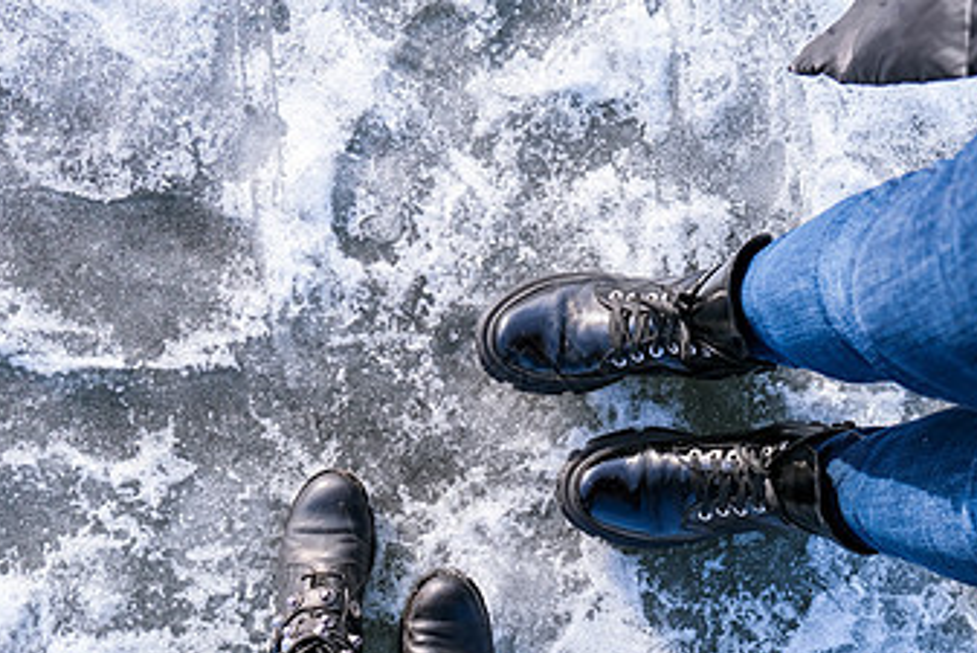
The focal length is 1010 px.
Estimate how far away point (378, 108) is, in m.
1.012
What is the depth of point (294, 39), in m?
1.012
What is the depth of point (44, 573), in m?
0.974
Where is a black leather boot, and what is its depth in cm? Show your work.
Location: (703, 486)
Edge pixels: (558, 489), (830, 486)
Apparent size = √((830 - 558)² + (489 - 486)²) = 272 px
True size ≈ 24.9 cm
Depth = focal length × true size / apparent size = 1010 × 24.9 / 272 = 92.5 cm
